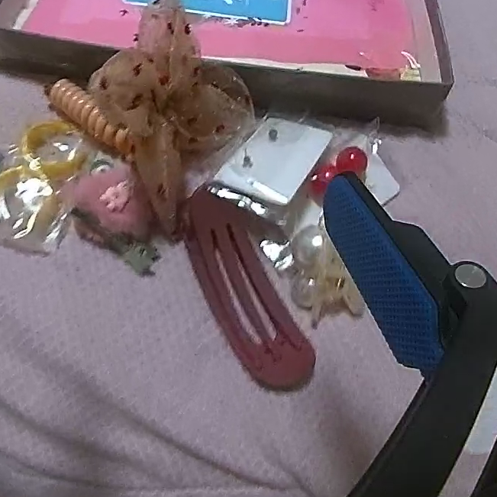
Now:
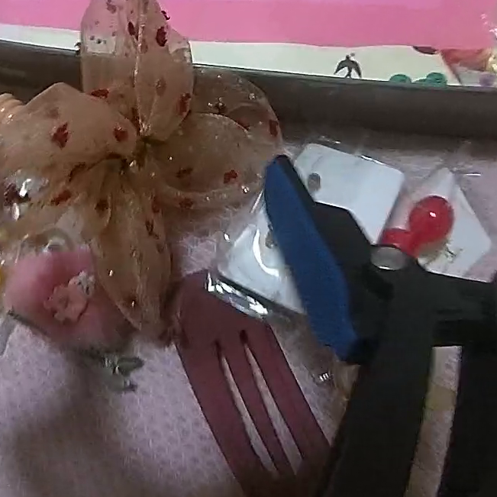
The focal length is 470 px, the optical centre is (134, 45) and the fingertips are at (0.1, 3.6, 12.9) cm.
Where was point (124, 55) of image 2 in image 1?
[162, 42]
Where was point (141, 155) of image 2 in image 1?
[165, 108]
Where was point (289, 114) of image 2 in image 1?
[258, 98]
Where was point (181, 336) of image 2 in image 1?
[189, 230]
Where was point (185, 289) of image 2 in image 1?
[191, 200]
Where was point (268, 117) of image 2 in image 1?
[244, 94]
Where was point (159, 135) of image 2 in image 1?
[179, 90]
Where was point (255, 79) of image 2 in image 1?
[238, 69]
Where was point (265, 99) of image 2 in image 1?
[243, 82]
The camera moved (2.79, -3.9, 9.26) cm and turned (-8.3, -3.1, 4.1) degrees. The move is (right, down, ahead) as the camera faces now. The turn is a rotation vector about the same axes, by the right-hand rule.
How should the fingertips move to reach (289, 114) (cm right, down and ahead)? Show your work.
Match in image 1: (258, 98)
Lens distortion: small
With the camera's turn undone = (258, 98) rotated by (8.3, 3.1, -4.1) degrees = (286, 20)
Shift in y = 20 - 114 = -94 px
Pixels from centre = 20 - 45 = -25 px
Depth = (focal length × move down - pixels from centre × move ahead) / shift = (470 × (-3.9) - (-25) × 9.26) / (-94) = (-1833 - (-231.5)) / (-94) = -1601.5 / (-94) = 17.0 cm
Right of the camera ≈ 5.9 cm
Down from the camera ≈ 2.6 cm
Offset = (right, down, depth) - fingertips = (5.9, 2.6, 17.0) - (0.1, 3.6, 12.9) = (5.8, -1.0, 4.1) cm
Between the fingers? no
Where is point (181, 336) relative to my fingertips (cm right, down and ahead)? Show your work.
Match in image 1: (189, 230)
Lens distortion: too large to triangulate
Estimated depth ≈ 12.8 cm
Right of the camera ≈ 1.5 cm
Down from the camera ≈ 9.2 cm
Offset = (right, down, depth) - fingertips = (1.5, 9.2, 12.8) - (0.1, 3.6, 12.9) = (1.4, 5.6, -0.1) cm
Between the fingers? no
